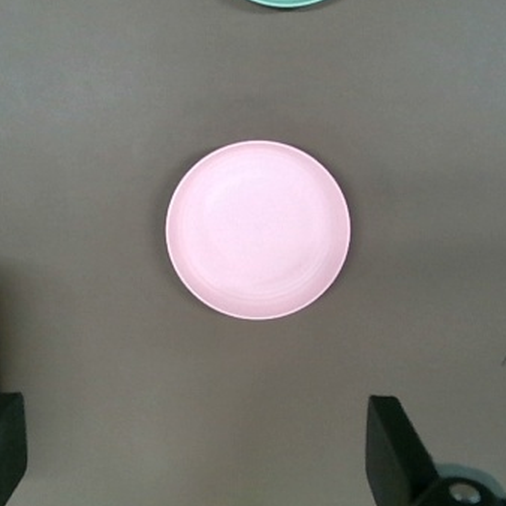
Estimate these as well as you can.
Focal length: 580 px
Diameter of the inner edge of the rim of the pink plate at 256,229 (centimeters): 18.6 centimetres
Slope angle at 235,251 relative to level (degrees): 1°
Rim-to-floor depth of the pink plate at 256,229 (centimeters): 1.7 centimetres
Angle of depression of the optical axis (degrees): 76°
